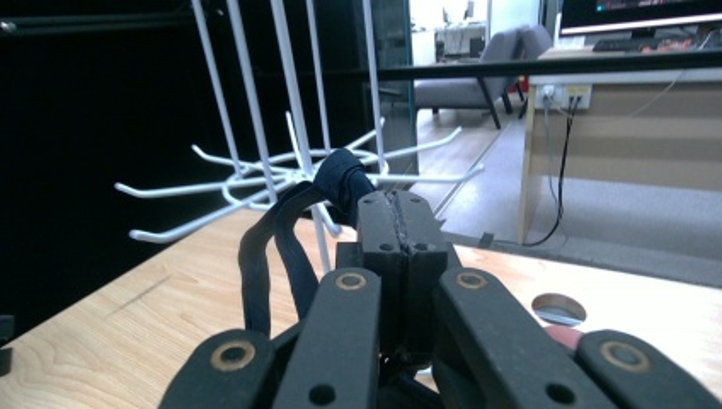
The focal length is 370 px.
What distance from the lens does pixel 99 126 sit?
3.405 ft

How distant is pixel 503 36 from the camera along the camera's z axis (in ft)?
9.710

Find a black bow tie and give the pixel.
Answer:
[339,181]

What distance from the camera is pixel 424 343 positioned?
84mm

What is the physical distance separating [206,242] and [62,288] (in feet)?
2.437

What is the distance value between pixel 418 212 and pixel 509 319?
0.041 metres

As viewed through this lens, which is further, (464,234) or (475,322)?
(464,234)

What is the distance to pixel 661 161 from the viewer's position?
121.1cm

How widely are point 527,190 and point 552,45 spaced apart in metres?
2.418

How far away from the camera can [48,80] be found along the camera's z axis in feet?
3.018

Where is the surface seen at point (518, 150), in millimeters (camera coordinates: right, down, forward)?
(1096, -369, 2557)

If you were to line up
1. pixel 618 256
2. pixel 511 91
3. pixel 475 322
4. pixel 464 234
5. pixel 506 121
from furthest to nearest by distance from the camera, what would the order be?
pixel 511 91 → pixel 506 121 → pixel 464 234 → pixel 618 256 → pixel 475 322

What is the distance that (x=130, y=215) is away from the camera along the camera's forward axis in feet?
3.787

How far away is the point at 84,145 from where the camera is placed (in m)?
1.011

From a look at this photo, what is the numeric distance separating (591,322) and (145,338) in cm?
46.6

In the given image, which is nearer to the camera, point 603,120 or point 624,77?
point 624,77

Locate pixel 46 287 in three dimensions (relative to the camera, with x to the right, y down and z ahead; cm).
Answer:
(-84.0, 22.3, 98.4)

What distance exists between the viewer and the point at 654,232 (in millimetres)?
1536
